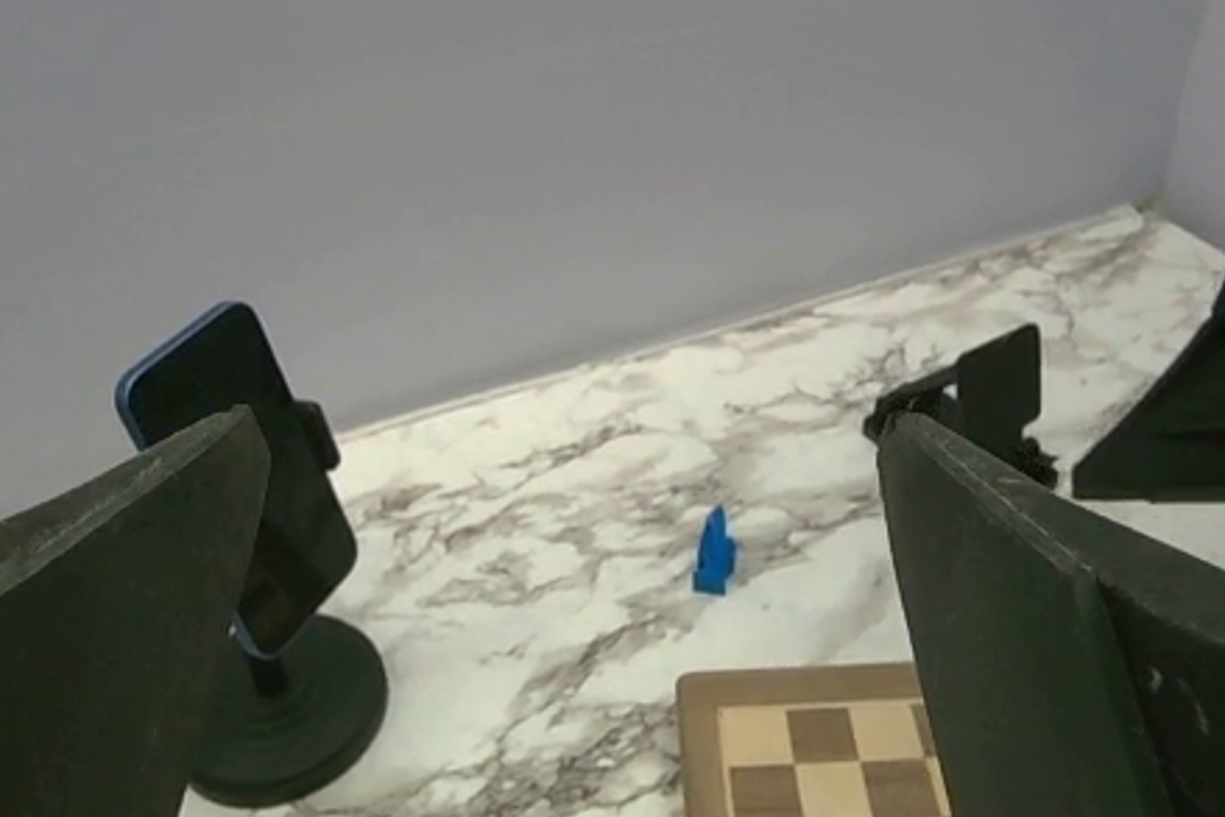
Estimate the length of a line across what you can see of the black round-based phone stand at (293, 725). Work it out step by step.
Actual size ~ 10.3 cm
Edge pixels: (270, 804), (325, 617)
Apparent size = sqrt((325 - 270)**2 + (804 - 617)**2) = 195 px
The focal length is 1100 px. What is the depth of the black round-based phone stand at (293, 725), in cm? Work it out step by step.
Distance = focal length * actual size / apparent size = 1100 * 10.3 / 195 = 58.1 cm
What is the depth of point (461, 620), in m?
0.625
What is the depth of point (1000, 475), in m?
0.116
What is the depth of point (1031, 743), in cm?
9.7
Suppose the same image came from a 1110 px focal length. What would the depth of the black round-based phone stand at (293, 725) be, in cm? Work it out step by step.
Distance = focal length * actual size / apparent size = 1110 * 10.3 / 195 = 58.6 cm
